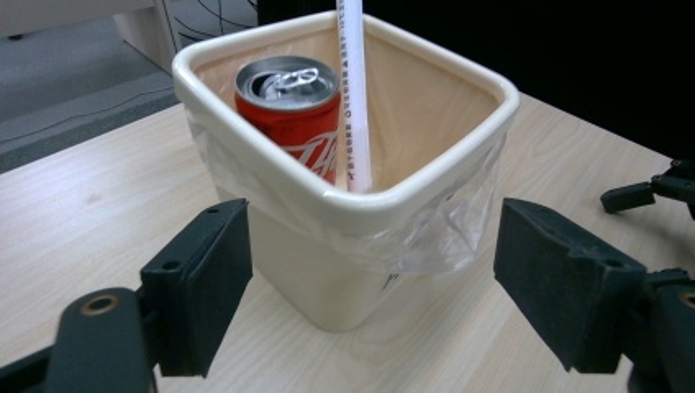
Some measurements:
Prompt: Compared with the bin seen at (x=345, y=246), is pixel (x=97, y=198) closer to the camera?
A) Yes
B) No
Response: B

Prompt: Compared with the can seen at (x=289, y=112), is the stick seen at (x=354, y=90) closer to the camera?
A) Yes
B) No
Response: B

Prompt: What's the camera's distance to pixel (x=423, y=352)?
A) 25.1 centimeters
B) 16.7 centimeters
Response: A

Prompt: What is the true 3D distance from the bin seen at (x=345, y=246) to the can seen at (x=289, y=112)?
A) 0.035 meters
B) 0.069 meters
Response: B

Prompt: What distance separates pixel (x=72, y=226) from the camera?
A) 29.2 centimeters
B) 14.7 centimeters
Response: A

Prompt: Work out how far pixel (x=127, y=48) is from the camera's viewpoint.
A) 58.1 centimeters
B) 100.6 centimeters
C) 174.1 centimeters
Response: C

